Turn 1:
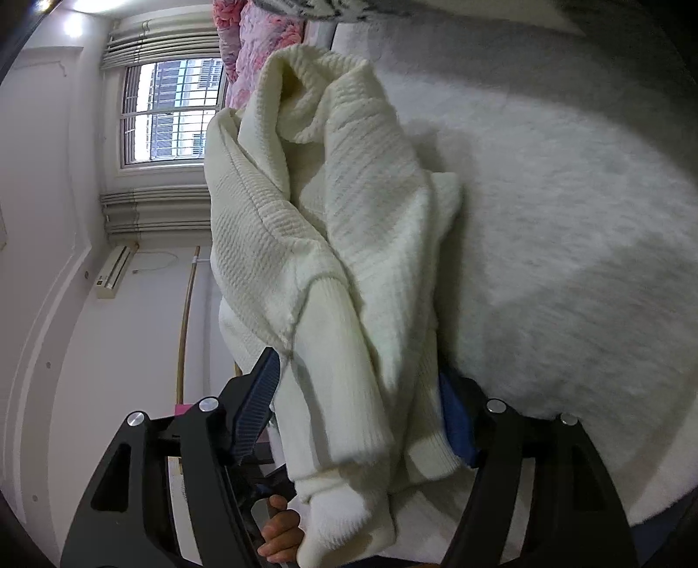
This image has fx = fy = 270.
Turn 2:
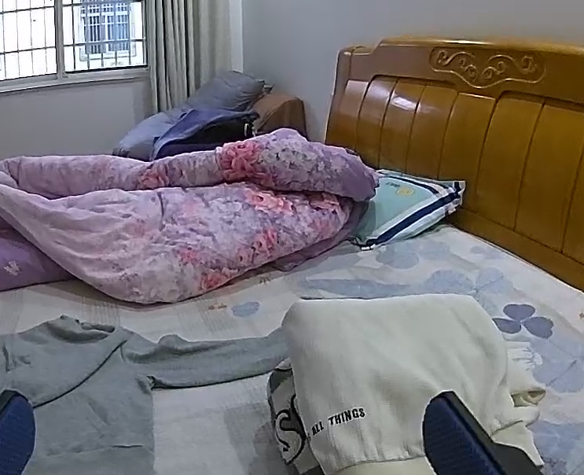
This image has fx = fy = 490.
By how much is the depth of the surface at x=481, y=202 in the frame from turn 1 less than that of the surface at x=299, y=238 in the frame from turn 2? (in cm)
107.9 cm
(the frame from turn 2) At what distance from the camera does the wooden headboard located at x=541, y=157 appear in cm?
119.4 cm
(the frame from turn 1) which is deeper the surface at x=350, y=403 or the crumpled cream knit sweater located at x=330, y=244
the crumpled cream knit sweater located at x=330, y=244
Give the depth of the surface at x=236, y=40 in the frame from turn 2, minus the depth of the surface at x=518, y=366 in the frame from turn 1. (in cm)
344.8 cm
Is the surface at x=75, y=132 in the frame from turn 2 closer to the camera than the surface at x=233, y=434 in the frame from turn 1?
no
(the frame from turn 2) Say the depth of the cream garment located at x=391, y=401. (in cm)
49.3 cm
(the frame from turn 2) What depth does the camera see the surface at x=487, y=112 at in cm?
138.0 cm
